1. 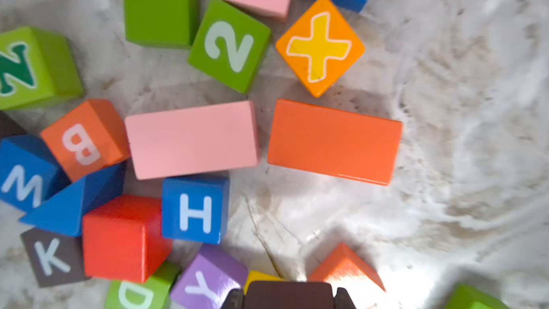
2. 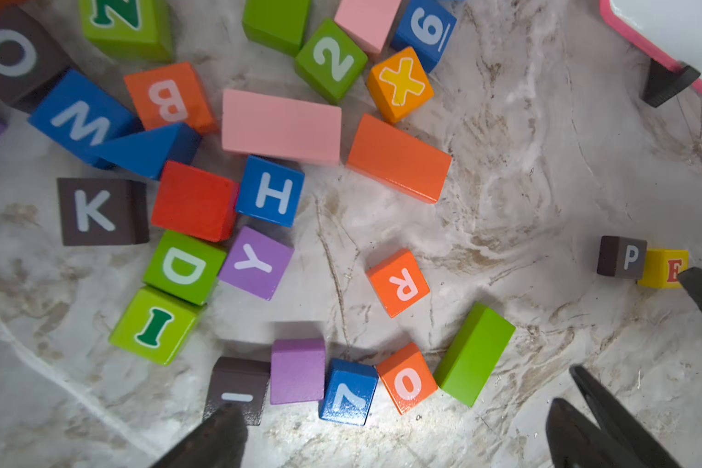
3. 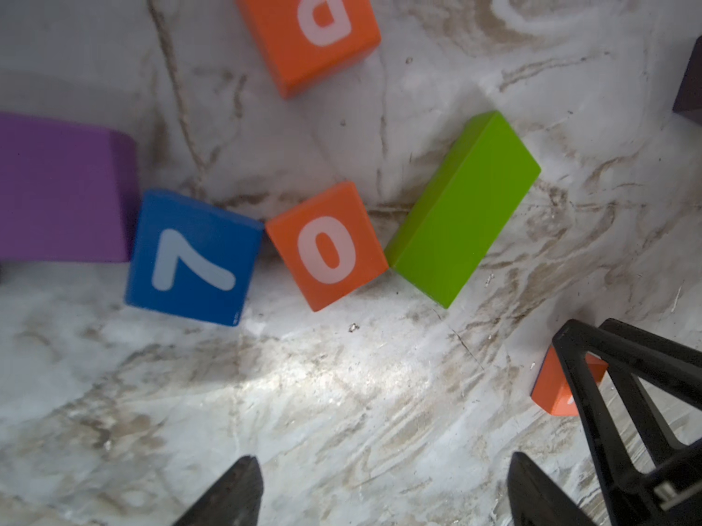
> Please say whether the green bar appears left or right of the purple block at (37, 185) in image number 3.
Right.
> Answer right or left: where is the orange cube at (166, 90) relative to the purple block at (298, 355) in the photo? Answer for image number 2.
Left.
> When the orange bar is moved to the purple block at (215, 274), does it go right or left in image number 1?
Left.
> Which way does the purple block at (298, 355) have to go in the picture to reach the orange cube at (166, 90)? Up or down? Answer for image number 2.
Up.
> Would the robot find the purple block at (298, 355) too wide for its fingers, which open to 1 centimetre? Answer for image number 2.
Yep.
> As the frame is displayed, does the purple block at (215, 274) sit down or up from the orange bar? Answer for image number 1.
Down.
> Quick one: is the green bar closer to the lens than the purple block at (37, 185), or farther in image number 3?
Farther.
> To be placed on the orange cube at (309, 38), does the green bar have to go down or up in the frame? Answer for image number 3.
Up.
